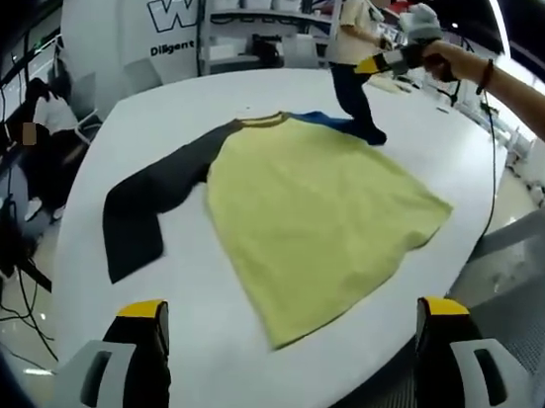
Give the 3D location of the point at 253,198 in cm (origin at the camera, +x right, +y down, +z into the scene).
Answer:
(-2.6, -0.8, 28.6)

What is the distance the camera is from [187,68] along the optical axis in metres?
2.00

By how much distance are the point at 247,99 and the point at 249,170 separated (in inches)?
14.90

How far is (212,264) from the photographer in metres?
0.22

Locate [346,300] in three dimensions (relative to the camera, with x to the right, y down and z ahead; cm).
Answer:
(7.5, 10.0, 19.0)

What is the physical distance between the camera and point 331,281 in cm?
20.5

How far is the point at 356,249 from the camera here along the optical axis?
0.23m

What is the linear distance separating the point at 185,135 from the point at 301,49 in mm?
2056

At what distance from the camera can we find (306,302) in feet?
0.62

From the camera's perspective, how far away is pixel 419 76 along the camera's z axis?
9.364 ft

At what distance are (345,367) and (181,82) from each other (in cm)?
113.2

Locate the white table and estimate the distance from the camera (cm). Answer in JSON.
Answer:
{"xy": [220, 367], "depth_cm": 14.2}

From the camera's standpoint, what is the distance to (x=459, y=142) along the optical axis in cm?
55.8

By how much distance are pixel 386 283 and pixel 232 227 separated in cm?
19.4

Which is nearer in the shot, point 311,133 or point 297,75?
point 311,133

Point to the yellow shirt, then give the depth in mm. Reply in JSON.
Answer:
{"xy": [318, 219], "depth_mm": 263}

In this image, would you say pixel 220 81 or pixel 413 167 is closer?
pixel 413 167

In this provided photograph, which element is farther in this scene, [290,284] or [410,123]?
[410,123]

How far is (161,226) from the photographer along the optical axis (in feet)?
0.82
